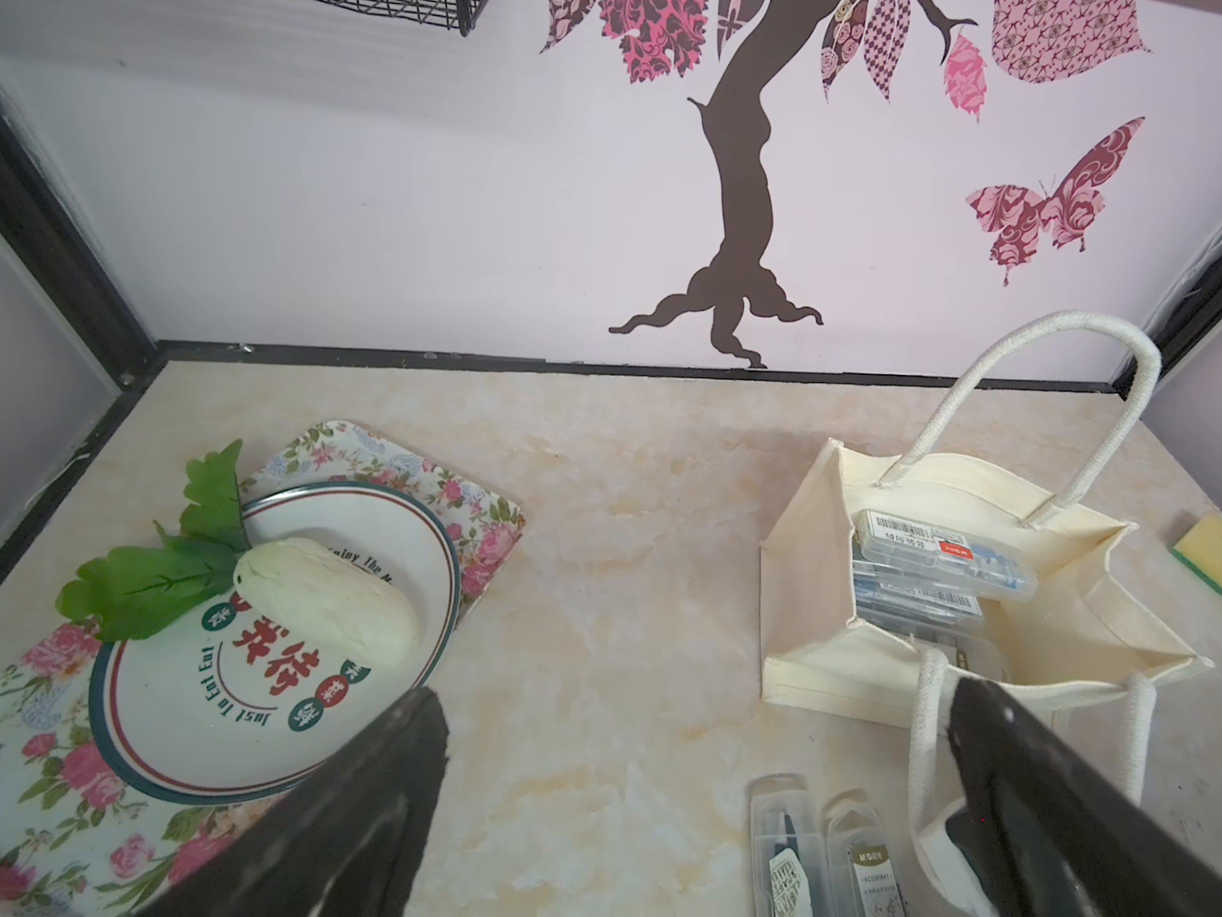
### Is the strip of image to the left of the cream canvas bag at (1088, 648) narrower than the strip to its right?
no

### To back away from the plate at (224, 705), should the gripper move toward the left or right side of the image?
right

